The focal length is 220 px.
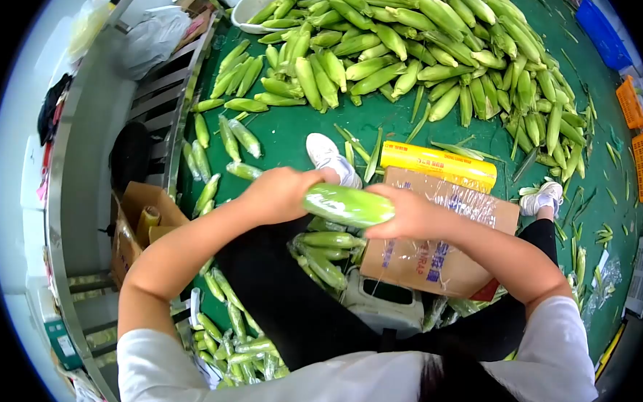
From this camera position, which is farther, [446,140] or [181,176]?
[181,176]

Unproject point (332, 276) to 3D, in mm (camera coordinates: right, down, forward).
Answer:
(32, 234, 663)

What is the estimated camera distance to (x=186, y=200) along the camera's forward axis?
101.8 centimetres

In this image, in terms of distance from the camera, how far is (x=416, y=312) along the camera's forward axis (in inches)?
19.68

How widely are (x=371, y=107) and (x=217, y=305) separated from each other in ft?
3.799

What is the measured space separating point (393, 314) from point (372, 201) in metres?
0.333

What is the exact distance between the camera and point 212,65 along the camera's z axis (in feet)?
3.391

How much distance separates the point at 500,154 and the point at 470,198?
0.392m

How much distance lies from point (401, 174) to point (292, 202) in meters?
0.355

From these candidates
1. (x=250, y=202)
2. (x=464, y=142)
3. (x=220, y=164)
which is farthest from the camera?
(x=220, y=164)

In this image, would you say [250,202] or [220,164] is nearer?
[250,202]

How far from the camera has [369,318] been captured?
0.469 m

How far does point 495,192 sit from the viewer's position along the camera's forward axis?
67.2cm

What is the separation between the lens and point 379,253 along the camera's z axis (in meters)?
0.566

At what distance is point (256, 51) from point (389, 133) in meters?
0.861

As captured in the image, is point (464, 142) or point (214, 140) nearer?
point (464, 142)

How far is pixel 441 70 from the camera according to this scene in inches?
22.34

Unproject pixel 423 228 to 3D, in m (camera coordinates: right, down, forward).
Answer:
(0.136, 0.037, 0.272)

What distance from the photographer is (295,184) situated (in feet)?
1.066

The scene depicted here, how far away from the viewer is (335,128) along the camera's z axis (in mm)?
821

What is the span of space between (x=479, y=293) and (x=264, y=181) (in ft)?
2.050

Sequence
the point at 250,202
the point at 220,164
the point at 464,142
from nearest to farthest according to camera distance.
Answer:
the point at 250,202, the point at 464,142, the point at 220,164

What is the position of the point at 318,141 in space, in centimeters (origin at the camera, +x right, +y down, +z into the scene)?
(-1.0, -20.8, 76.2)
